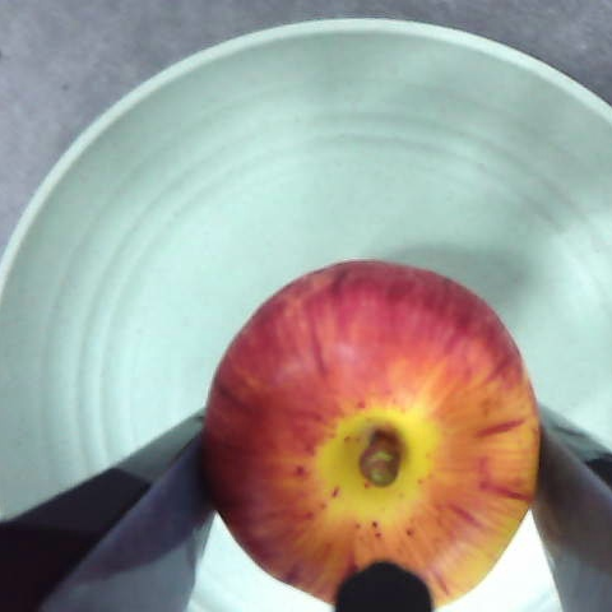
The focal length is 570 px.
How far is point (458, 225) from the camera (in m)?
0.167
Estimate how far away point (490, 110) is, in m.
0.156
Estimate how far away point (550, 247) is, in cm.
16.4
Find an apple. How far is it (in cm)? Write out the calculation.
Location: (371, 430)
Endpoints: (204, 428), (538, 435)
Size in pixels = sqrt((538 - 204)**2 + (435 - 428)**2) = 334 px
Physical size ~ 6.5 cm
Distance from the camera = focal length * physical size / size in pixels = 570 * 6.5 / 334 = 11.1 cm
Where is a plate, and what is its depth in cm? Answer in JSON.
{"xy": [301, 147], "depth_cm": 17.0}
